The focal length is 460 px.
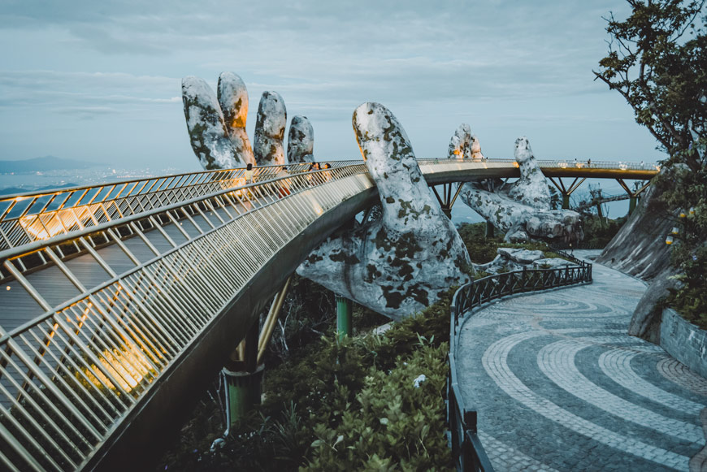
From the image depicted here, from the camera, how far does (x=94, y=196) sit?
9766mm

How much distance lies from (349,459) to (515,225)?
107 feet

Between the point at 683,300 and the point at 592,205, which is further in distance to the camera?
the point at 592,205

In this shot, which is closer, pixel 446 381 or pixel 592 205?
pixel 446 381

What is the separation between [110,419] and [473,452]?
298 cm

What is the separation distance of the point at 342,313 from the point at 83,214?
14248 millimetres

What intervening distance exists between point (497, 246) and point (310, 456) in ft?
85.5

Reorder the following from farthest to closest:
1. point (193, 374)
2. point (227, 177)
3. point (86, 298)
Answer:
point (227, 177), point (193, 374), point (86, 298)

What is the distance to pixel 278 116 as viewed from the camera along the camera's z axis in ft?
87.1

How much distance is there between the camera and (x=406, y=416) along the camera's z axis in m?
5.58

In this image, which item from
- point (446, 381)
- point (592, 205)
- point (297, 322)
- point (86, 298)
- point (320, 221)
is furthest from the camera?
point (592, 205)

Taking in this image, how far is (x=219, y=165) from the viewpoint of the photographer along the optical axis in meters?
23.1

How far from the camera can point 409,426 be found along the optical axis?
516 centimetres

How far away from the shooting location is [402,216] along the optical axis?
19.9m

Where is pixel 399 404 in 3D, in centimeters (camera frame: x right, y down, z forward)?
(54, 199, 539)

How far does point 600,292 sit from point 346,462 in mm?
15971

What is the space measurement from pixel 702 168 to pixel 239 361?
43.2 ft

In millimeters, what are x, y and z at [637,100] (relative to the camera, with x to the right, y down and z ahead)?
(7677, -3668, 12383)

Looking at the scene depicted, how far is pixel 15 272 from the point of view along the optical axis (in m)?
3.36

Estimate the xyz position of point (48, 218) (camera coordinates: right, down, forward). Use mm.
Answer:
(-6333, -354, 9508)

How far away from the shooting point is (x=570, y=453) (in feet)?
18.5

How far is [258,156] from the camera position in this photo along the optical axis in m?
27.6
